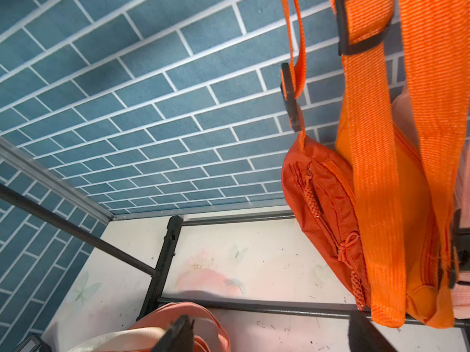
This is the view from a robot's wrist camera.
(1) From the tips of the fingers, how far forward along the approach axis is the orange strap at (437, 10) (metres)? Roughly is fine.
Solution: Around 0.07 metres to go.
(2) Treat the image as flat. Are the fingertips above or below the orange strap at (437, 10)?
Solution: The fingertips appear below the orange strap at (437, 10) in the image.
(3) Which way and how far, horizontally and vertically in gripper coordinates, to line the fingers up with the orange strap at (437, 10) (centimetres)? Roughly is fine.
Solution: Move the gripper 8 centimetres to the right and 11 centimetres up.
